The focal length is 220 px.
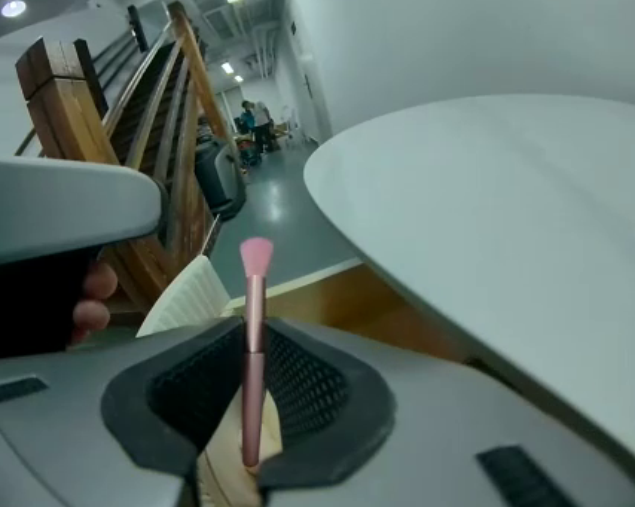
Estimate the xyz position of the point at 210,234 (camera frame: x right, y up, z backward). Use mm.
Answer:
(-883, 143, -1729)

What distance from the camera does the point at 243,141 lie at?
3381 mm

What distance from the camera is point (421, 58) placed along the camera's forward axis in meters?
0.68

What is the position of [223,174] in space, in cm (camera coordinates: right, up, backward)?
(-83.6, 70.9, -182.9)

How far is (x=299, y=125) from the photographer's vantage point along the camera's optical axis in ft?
12.62

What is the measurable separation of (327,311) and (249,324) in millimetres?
158

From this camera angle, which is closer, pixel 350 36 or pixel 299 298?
pixel 299 298

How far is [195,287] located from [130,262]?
30.73 inches

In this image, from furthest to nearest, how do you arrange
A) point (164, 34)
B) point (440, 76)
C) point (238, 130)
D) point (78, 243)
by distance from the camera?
point (238, 130) > point (164, 34) > point (440, 76) > point (78, 243)

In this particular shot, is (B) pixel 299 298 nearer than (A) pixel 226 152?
Yes

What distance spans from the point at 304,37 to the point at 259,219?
2.16m

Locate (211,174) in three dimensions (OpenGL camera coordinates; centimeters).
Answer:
(-89.3, 66.8, -169.9)

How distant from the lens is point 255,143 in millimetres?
3529

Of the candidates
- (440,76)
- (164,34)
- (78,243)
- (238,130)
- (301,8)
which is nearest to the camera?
(78,243)

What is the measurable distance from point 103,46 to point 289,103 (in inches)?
132.65

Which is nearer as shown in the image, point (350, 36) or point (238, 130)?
point (350, 36)

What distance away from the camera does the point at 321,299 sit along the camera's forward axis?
24.9 cm

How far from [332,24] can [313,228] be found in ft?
5.06

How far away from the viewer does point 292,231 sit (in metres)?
1.72

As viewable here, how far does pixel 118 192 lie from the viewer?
5.4 cm

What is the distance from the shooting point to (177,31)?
4.344 feet

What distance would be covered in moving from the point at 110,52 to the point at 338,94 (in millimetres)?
3497

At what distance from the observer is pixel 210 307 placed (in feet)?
0.74
